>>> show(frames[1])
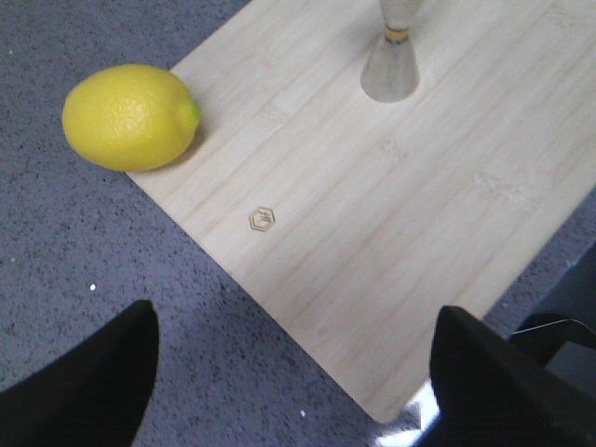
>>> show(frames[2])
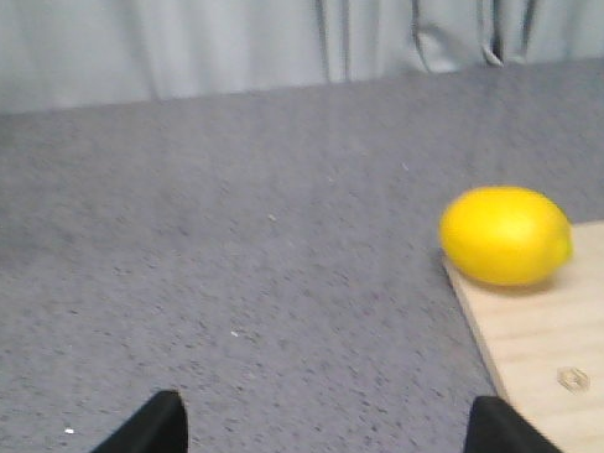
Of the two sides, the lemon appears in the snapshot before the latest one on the left.
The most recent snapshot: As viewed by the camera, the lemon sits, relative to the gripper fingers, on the right.
